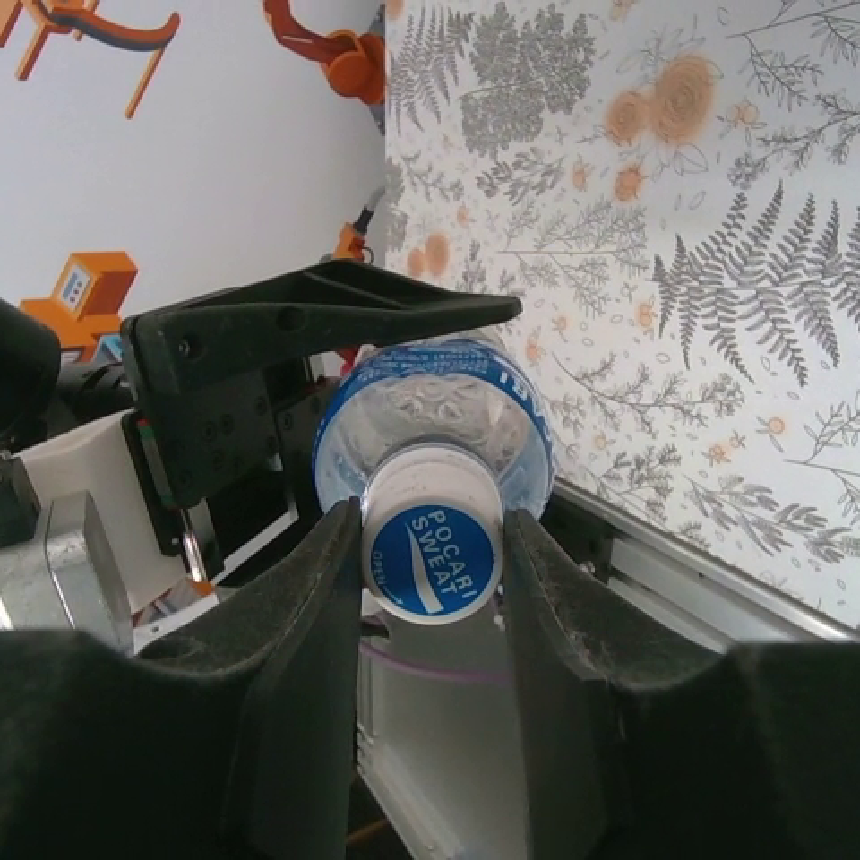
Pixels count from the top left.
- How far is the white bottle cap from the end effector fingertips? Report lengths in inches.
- Close to 0.7 inches.
